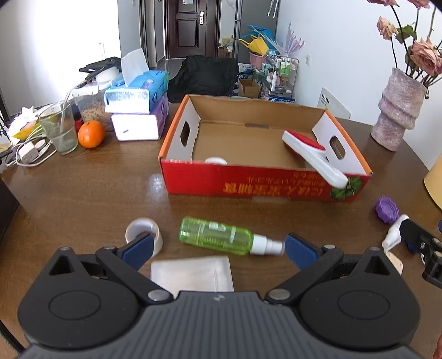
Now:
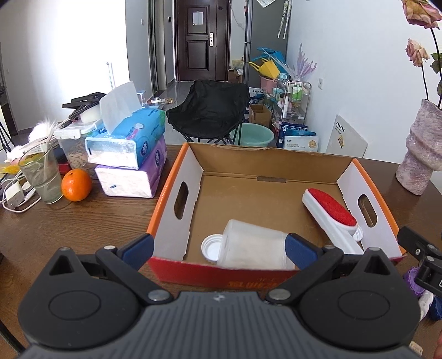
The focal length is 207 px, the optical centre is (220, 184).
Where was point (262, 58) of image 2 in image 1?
[252, 36]
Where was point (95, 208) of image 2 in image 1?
[109, 151]
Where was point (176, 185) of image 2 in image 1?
[181, 122]
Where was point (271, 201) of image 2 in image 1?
[257, 140]
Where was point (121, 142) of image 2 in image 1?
[137, 91]
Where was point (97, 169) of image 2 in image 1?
[113, 117]
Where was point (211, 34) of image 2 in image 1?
[201, 13]
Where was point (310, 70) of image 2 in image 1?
[298, 47]
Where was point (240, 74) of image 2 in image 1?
[230, 50]
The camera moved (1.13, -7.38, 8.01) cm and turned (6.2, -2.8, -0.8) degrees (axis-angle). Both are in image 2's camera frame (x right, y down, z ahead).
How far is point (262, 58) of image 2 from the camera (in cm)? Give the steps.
In image 1: (252, 36)
Lens distortion: too large to triangulate
Depth ≈ 217.1 cm
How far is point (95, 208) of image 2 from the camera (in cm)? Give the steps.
In image 1: (109, 151)
Lens distortion: too large to triangulate
Depth ≈ 31.9 cm
